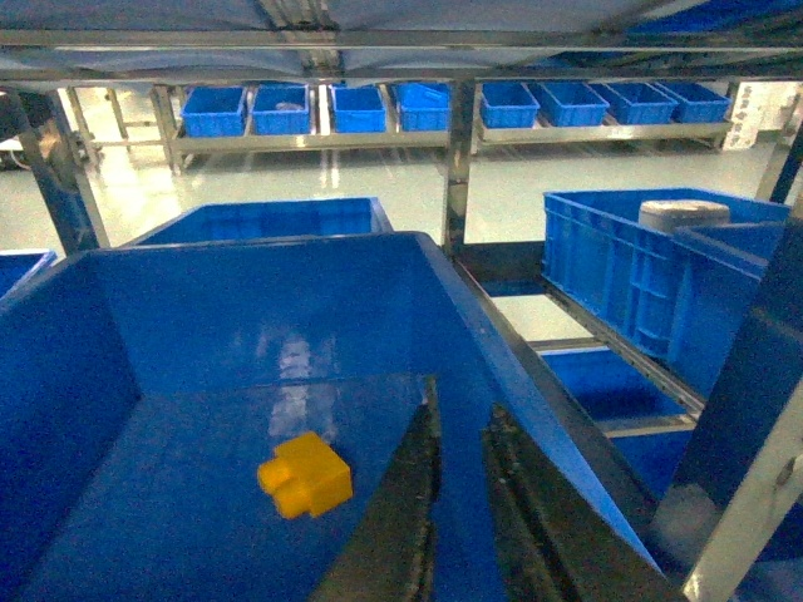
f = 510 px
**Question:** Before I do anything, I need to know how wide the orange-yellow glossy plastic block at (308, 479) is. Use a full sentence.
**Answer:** Width-wise, the orange-yellow glossy plastic block at (308, 479) comes in at 5.7cm.

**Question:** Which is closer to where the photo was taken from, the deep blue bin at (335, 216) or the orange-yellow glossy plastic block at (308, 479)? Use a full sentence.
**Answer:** Looking at the deep blue bin at (335, 216) and the orange-yellow glossy plastic block at (308, 479), what sits nearer the lens is the orange-yellow glossy plastic block.

